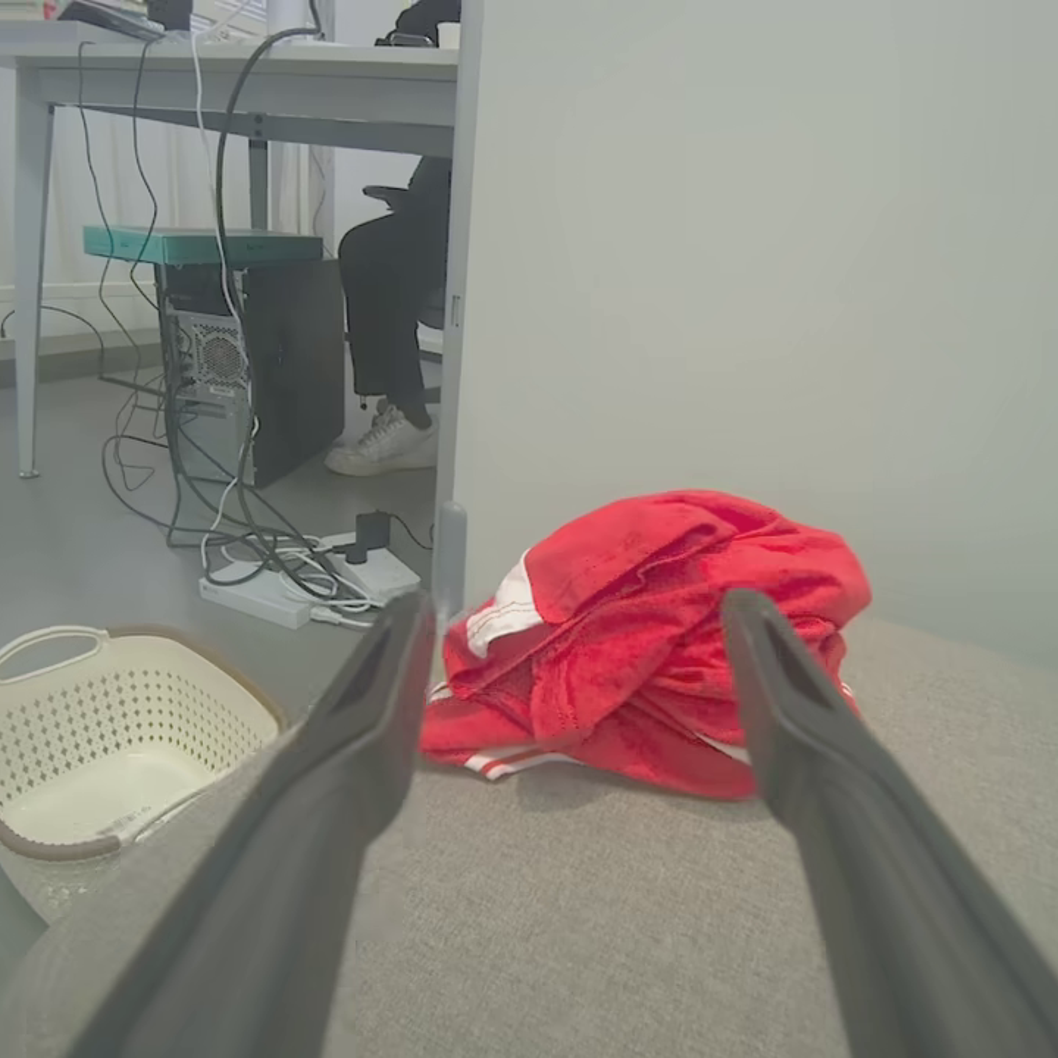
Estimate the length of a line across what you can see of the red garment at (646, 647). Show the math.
Actual size ≈ 12.0 cm
Edges: (635, 780), (661, 492)
Size in the image = sqrt((661 - 635)^2 + (780 - 492)^2) = 289 px
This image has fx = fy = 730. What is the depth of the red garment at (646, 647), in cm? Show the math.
Distance = focal length * actual size / size in the image = 730 * 12.0 / 289 = 30.3 cm
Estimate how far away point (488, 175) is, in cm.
77.6
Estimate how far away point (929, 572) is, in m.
0.72
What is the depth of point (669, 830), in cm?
28.8
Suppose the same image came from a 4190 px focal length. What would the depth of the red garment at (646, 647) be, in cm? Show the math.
Distance = focal length * actual size / size in the image = 4190 * 12.0 / 289 = 174.0 cm
